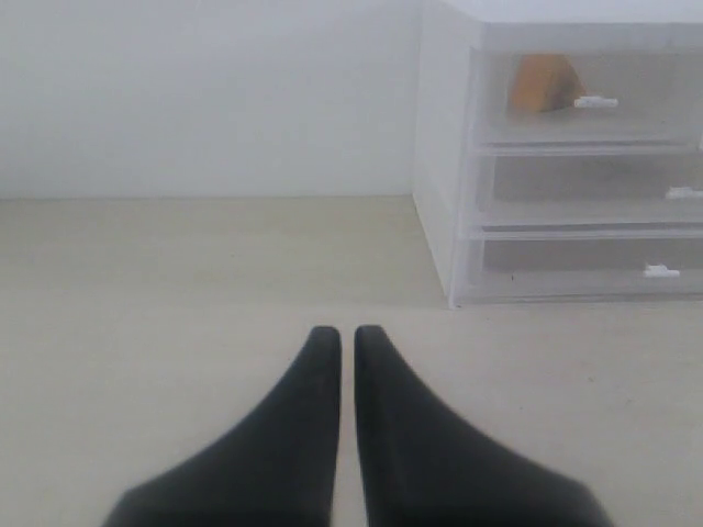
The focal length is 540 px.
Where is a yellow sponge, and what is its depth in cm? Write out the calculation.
Pixel: (542, 82)
Edge pixels: (512, 83), (581, 83)
Size in pixels = 581 - 512 = 69 px
Actual size ~ 5.1 cm
Distance from the camera = focal length * actual size / size in pixels = 540 * 5.1 / 69 = 39.9 cm
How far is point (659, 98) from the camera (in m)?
0.41
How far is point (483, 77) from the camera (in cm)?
39.6
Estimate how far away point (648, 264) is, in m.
0.48
